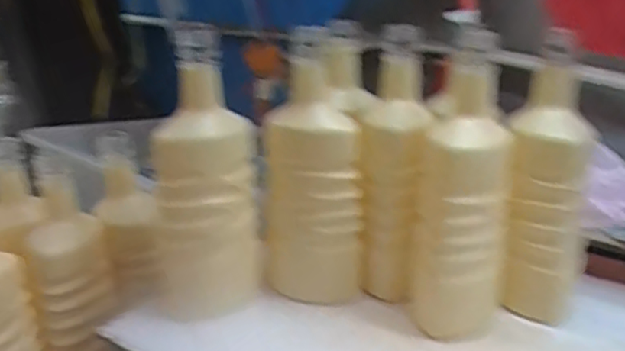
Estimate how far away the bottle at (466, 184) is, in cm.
49.8
